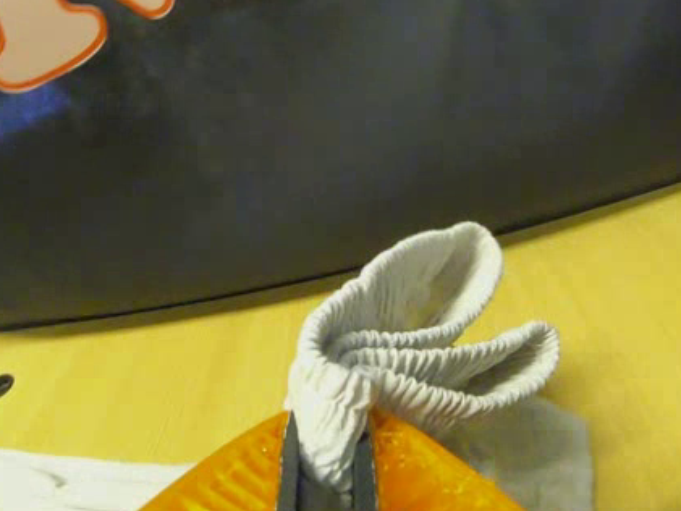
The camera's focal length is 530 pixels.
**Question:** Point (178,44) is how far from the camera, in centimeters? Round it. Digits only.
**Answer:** 42

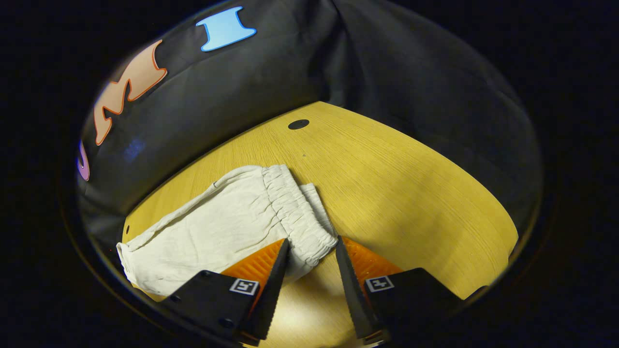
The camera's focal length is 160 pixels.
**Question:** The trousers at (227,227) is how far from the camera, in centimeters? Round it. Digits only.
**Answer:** 17

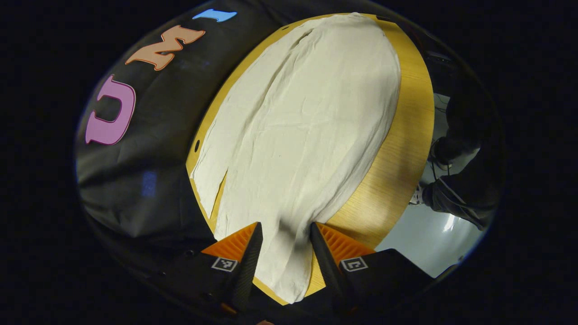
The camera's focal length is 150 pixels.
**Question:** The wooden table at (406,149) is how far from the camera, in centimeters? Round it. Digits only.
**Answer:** 10

